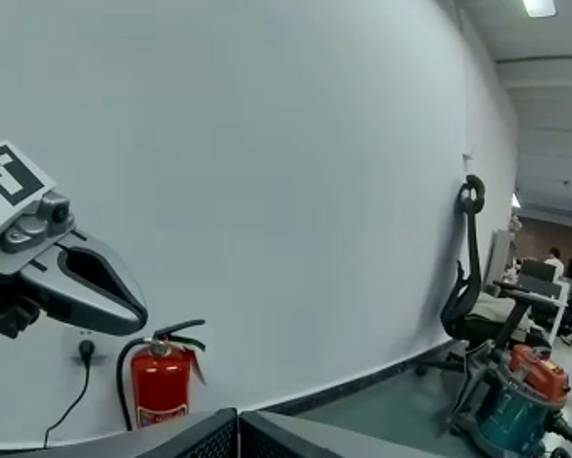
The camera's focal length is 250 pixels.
**Point (226,290) nearer to the lens than point (90,246)?**
no

**Point (71,263) vs point (135,204), which is nearer the lens?**
point (71,263)

**Which one is more in the foreground, point (323,78) or point (222,98)?**
point (222,98)

**Is point (323,174) less than 50 inches from the camera?**
yes

